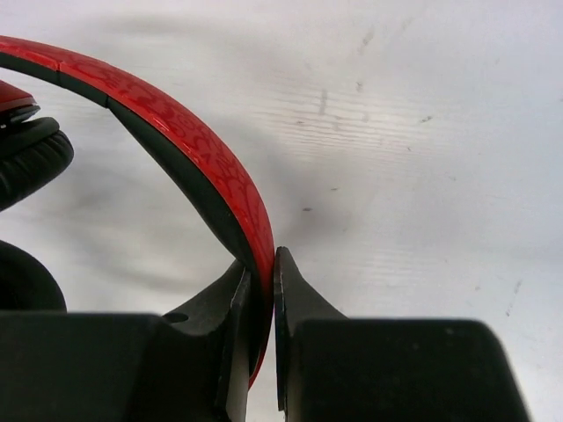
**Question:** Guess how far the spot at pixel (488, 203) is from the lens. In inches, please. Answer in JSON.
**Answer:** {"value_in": 8.4}

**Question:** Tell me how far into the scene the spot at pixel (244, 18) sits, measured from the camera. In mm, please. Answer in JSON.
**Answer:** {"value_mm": 217}

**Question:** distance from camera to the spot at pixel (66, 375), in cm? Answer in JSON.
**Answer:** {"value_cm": 3.0}

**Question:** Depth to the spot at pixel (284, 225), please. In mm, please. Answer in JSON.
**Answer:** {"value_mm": 236}

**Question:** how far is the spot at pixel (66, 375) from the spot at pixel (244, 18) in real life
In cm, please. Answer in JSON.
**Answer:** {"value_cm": 23.4}

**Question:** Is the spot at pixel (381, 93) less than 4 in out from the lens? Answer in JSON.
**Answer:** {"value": false}

